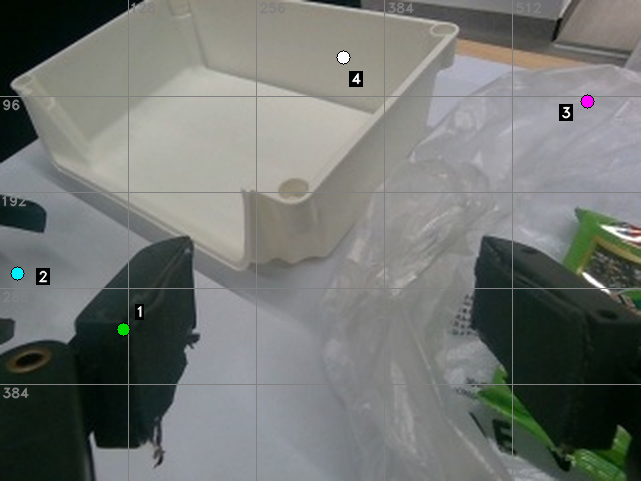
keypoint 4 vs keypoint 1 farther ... Keypoint 4.
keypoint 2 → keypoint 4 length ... 306 mm.
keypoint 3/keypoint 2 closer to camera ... Keypoint 3.
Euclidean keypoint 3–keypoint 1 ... 284 mm.
